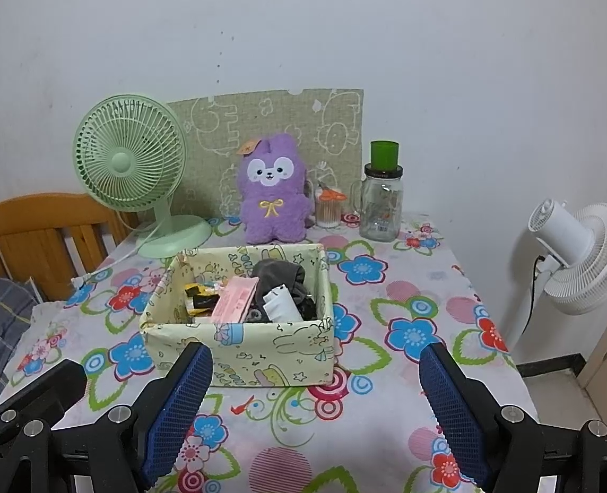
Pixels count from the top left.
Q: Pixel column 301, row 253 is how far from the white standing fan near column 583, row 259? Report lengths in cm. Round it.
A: 64 cm.
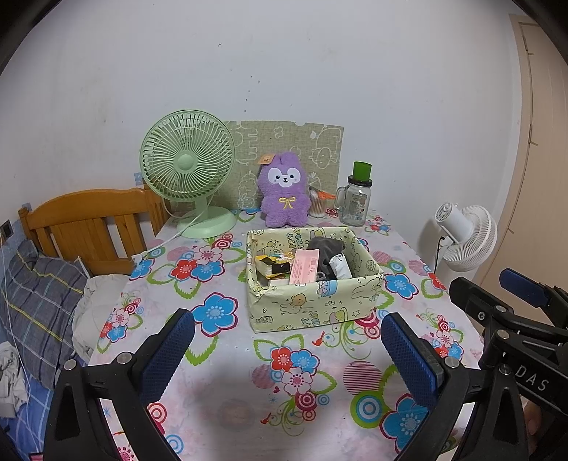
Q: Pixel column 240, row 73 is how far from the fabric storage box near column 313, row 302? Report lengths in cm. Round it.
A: 63 cm.
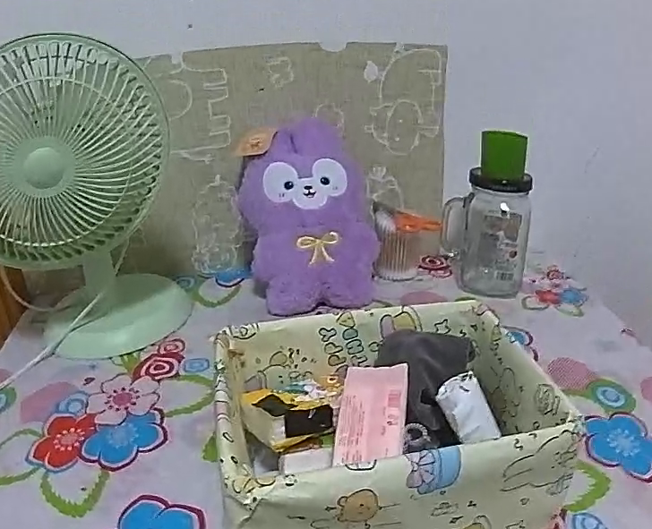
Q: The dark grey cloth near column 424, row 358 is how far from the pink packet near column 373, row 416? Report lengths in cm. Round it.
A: 5 cm.
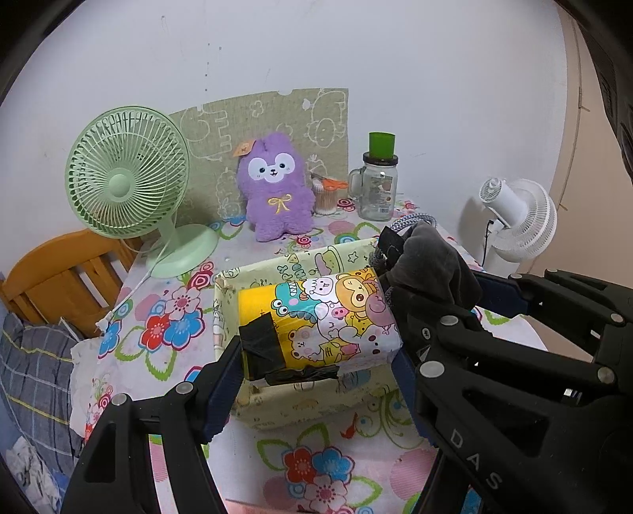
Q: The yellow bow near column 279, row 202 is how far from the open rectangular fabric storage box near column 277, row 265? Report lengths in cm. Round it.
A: 21 cm.
